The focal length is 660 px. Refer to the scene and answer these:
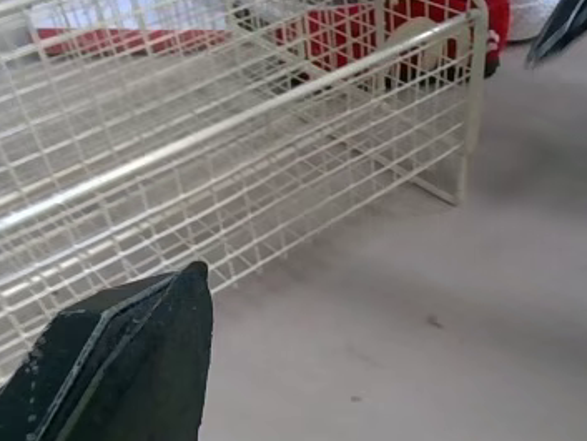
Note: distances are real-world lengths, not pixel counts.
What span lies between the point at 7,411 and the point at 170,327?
0.022m

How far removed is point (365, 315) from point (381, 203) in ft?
0.259

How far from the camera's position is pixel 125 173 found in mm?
219

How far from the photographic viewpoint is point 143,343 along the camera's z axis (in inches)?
2.88

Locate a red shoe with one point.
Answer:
(443, 9)

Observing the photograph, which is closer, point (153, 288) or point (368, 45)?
point (153, 288)

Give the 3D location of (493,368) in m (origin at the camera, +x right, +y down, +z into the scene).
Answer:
(0.080, 0.059, 0.256)

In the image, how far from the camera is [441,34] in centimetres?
27.9

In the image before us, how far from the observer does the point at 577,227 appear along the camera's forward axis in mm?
314

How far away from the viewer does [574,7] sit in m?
0.215

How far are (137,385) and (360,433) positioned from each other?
18.8 cm

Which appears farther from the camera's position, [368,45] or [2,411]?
[368,45]

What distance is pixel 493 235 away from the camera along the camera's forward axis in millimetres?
318

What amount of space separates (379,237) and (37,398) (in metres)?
0.273

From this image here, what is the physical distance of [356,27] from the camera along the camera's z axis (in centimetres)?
37.6

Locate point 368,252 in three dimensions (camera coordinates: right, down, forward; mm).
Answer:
(37, 15, 320)

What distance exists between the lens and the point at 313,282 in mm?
310

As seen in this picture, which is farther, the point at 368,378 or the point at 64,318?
the point at 368,378
